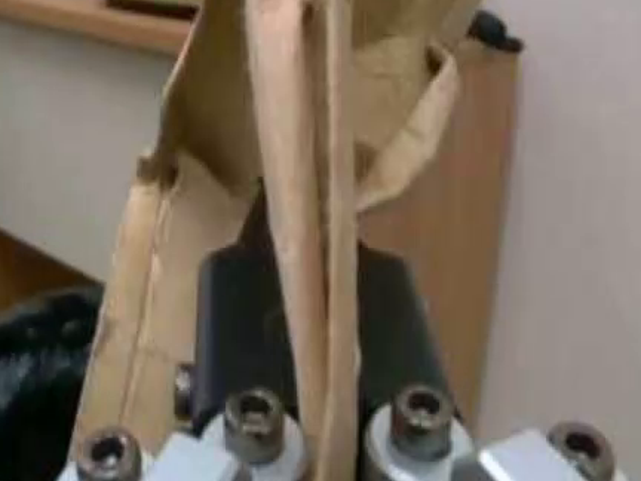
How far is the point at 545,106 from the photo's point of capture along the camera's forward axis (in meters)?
0.710

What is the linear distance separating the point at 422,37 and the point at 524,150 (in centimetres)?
61.3

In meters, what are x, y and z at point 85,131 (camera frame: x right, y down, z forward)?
(-0.187, -0.065, 0.555)

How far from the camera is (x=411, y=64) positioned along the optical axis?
13.7 centimetres

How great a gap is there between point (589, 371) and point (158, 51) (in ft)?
1.534

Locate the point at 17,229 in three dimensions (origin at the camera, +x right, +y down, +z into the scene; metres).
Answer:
(-0.276, -0.008, 0.627)

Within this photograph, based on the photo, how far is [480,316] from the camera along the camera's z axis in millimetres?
729

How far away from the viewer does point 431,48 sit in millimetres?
140

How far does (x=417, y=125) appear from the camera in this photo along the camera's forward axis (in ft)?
0.450

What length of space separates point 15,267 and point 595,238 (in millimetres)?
551

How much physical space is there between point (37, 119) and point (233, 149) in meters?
0.495

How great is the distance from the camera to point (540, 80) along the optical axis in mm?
710

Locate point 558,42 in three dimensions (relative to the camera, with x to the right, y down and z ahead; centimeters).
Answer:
(21.5, -13.7, 69.7)

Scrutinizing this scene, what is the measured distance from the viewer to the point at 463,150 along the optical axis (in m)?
0.623

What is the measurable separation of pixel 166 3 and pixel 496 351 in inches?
16.87

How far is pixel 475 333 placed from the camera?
733 millimetres

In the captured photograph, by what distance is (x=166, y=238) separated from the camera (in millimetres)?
144
